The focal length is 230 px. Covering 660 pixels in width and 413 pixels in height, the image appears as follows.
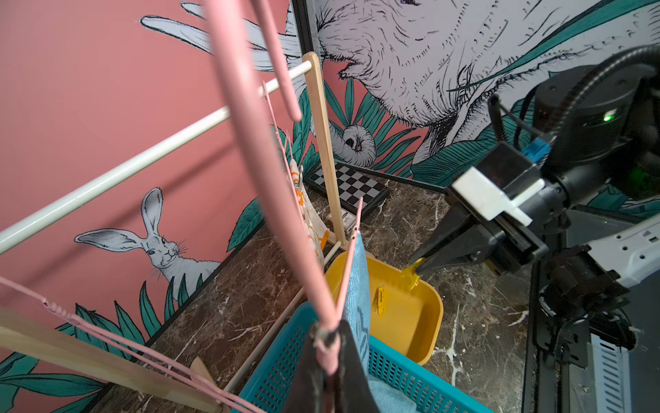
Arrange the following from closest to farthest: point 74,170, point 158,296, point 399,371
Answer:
1. point 399,371
2. point 74,170
3. point 158,296

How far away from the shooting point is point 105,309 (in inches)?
19.84

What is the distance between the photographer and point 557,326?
43.8 centimetres

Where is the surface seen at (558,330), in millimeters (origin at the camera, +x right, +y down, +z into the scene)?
(437, 227, 429)

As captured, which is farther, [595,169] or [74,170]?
[74,170]

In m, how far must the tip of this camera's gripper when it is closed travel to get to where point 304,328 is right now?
0.414

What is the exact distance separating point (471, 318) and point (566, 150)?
1.326 ft

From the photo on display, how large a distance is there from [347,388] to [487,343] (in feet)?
1.769

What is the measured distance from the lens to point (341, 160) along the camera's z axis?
3.397ft

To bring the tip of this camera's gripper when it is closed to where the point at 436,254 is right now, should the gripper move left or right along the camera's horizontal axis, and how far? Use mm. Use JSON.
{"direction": "right", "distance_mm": 118}

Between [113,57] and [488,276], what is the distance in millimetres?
884

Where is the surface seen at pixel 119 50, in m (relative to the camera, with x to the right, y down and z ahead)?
(-0.386, -0.265, 0.434)

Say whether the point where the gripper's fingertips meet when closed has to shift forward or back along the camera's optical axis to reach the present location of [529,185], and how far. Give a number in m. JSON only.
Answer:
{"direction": "forward", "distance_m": 0.068}

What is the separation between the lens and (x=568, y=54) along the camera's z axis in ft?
1.511

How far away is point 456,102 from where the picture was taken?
62.9 centimetres

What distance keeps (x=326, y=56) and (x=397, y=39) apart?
0.259 meters

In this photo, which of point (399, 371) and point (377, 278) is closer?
point (399, 371)

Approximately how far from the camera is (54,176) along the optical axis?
0.400 metres

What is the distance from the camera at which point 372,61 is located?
27.90 inches

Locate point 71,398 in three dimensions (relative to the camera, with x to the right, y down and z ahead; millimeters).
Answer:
(-540, 397, 492)

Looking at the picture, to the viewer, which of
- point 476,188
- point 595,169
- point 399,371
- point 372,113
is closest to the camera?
point 476,188

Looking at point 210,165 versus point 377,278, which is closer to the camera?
point 377,278

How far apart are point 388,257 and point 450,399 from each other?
0.310 m

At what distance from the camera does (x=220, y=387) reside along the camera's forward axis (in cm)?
47.9

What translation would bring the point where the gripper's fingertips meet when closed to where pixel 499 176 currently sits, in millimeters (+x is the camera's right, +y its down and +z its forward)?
(126, -66, 70)

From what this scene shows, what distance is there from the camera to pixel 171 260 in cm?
59.9

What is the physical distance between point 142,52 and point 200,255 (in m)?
0.472
